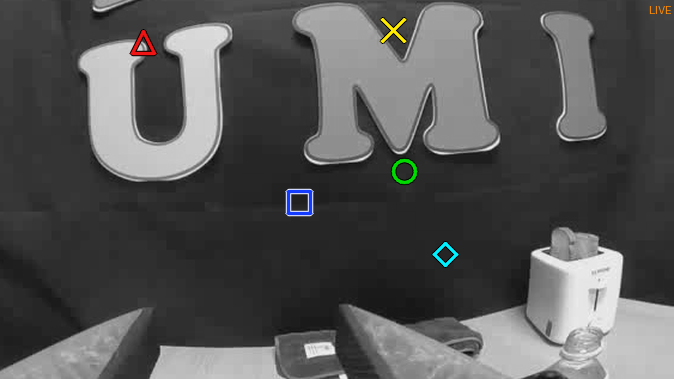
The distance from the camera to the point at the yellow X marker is 66.2 cm.
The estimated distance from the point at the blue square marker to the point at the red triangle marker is 44.8 cm.
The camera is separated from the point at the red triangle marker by 59.3 cm.
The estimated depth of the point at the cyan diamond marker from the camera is 69.4 cm.
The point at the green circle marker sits 67.9 cm from the camera.
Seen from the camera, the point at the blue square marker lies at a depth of 66.9 cm.
